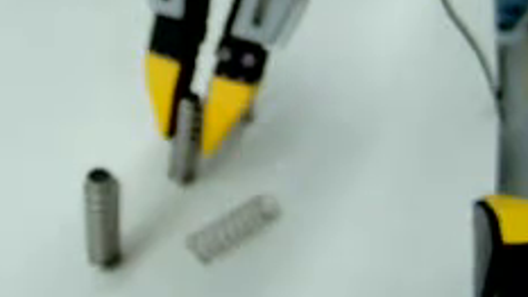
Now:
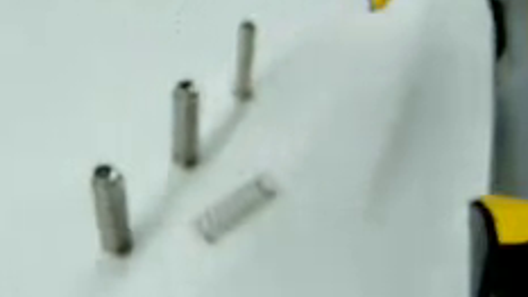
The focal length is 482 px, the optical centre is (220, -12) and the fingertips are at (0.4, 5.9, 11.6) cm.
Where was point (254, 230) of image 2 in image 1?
[252, 253]
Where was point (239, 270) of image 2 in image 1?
[236, 291]
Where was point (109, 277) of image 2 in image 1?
[101, 287]
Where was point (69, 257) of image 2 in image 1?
[60, 263]
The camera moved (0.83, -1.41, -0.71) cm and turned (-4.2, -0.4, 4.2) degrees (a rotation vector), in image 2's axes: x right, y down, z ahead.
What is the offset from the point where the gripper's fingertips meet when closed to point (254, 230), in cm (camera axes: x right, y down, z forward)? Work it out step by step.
Match in image 1: (252, 253)
Lens distortion: too large to triangulate
Depth ~ 23.2 cm
Right of the camera ~ 1.8 cm
Down from the camera ~ 12.9 cm
Offset = (right, down, depth) - fingertips = (1.8, 12.9, 23.2) - (0.4, 5.9, 11.6) = (1.4, 7.0, 11.6) cm
If I closed now, would that point be between the fingertips? no
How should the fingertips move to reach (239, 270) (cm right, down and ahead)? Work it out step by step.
Match in image 1: (236, 291)
Lens distortion: too large to triangulate
Depth ~ 20.8 cm
Right of the camera ~ 0.9 cm
Down from the camera ~ 13.9 cm
Offset = (right, down, depth) - fingertips = (0.9, 13.9, 20.8) - (0.4, 5.9, 11.6) = (0.5, 8.0, 9.2) cm
If I closed now, would that point be between the fingertips? no
